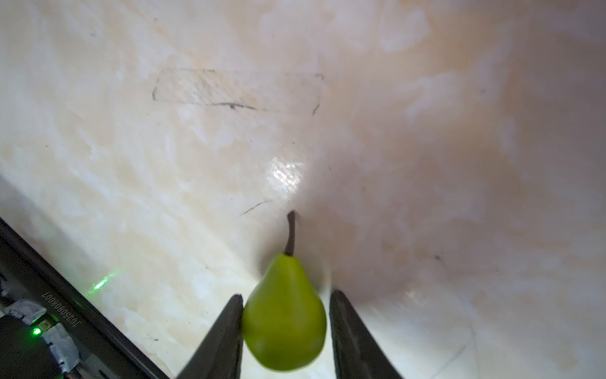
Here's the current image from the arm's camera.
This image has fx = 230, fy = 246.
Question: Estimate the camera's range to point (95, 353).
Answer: Roughly 0.157 m.

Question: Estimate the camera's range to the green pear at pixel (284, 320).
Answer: Roughly 0.076 m.

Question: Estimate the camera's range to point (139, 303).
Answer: Roughly 0.143 m.

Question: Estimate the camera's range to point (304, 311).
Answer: Roughly 0.078 m.

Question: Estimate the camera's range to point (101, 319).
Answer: Roughly 0.161 m.

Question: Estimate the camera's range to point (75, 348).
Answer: Roughly 0.157 m.

